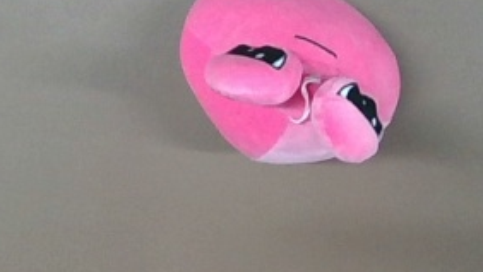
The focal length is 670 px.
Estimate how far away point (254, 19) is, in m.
0.485
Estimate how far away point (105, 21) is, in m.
0.610
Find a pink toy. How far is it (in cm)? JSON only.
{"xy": [290, 70], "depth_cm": 42.7}
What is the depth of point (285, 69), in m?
0.426
